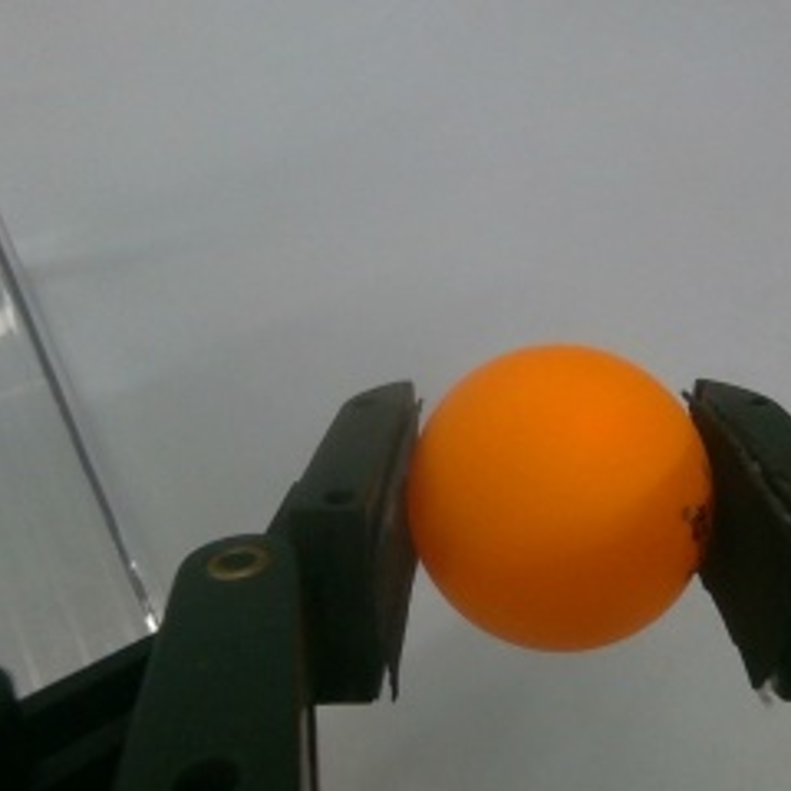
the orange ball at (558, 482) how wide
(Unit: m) About 0.036 m
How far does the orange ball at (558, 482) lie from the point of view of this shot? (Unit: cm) About 8.0 cm
